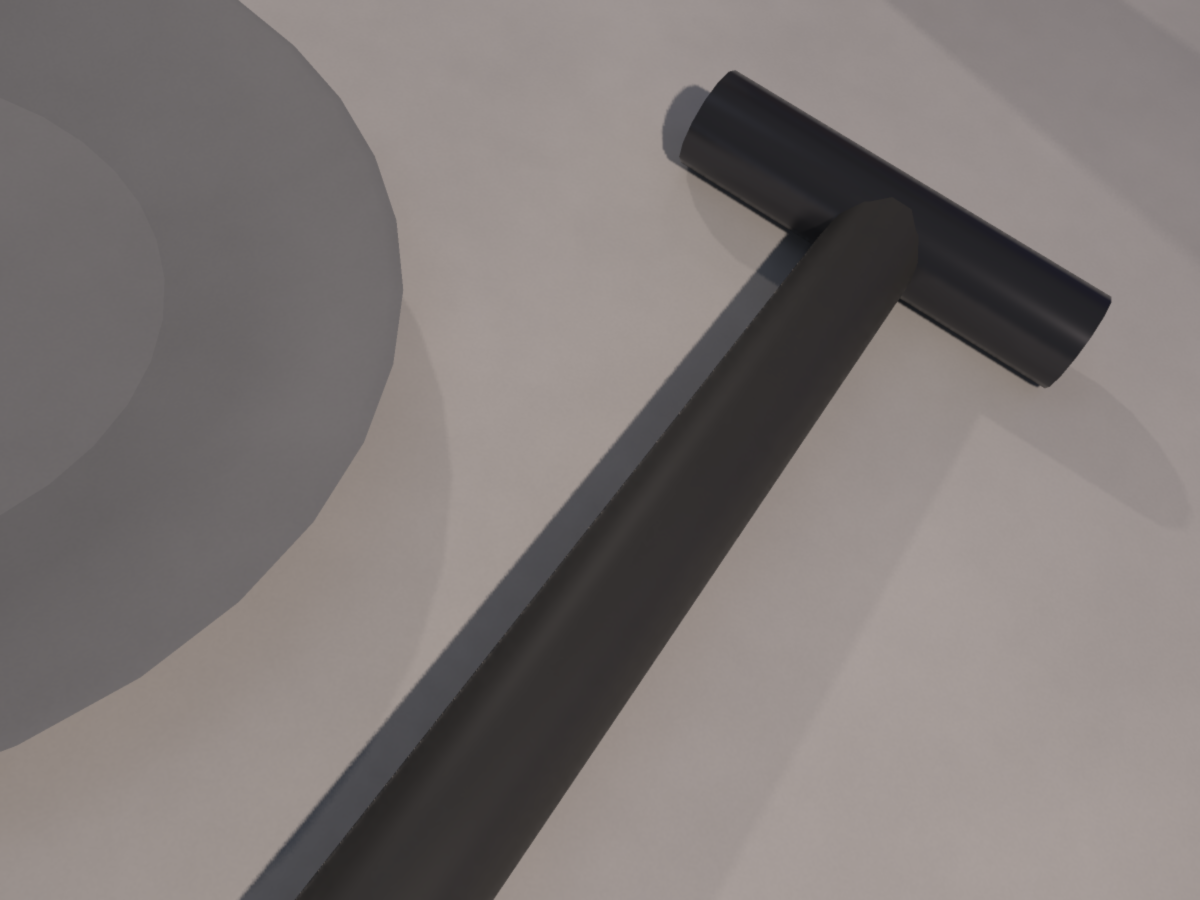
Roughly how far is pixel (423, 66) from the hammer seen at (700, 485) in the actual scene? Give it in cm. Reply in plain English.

Approximately 15.4 centimetres.

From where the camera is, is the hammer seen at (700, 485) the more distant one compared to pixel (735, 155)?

No.

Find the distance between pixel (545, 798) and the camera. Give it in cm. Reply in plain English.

19.3 centimetres.

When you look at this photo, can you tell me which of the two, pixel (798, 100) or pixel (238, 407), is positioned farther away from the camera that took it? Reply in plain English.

Pixel (798, 100).

